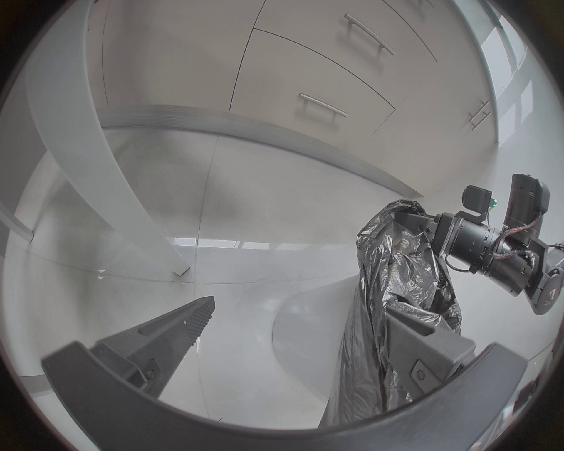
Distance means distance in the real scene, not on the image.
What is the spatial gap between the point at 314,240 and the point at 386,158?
0.490m

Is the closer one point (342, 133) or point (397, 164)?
point (342, 133)

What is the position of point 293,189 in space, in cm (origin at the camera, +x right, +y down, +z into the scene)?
(3.7, -11.1, 45.7)

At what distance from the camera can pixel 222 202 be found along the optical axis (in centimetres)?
34.4

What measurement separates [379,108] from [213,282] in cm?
63.1

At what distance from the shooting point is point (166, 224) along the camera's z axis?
270mm

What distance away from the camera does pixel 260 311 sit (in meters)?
0.269

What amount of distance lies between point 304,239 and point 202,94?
1.505 feet

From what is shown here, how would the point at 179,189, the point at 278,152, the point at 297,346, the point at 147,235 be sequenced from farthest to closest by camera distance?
the point at 278,152 → the point at 179,189 → the point at 297,346 → the point at 147,235

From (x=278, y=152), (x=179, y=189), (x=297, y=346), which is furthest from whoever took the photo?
(x=278, y=152)

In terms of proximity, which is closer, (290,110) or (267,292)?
(267,292)

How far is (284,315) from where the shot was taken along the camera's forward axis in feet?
0.922

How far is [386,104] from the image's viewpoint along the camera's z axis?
32.1 centimetres

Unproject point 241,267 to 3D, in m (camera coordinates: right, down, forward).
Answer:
(-0.081, 0.085, 0.295)

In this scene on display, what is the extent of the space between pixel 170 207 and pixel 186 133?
288 mm

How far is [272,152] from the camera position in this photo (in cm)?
50.2

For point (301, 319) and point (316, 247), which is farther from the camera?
point (316, 247)

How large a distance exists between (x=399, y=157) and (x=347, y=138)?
28.8 centimetres

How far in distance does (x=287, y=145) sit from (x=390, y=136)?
384 millimetres

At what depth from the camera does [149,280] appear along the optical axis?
21.4 centimetres

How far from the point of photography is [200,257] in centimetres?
27.2

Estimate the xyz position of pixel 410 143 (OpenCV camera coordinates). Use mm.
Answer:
(508, -328, 440)

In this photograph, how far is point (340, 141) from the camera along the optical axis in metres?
0.457
